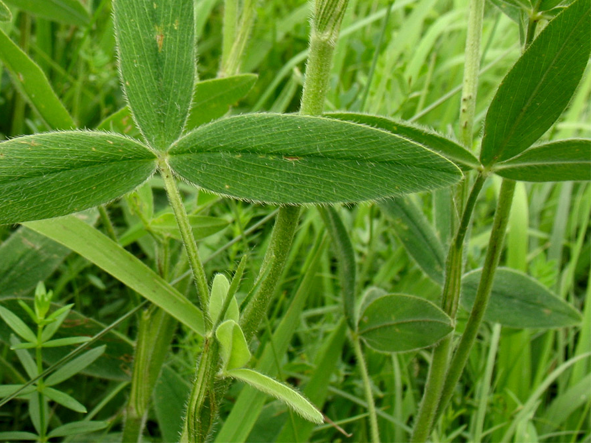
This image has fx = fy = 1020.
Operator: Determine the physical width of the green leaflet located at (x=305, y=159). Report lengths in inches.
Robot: 0.6
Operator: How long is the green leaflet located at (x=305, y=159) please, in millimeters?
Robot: 49
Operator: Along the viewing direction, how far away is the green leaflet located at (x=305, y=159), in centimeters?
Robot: 17.4
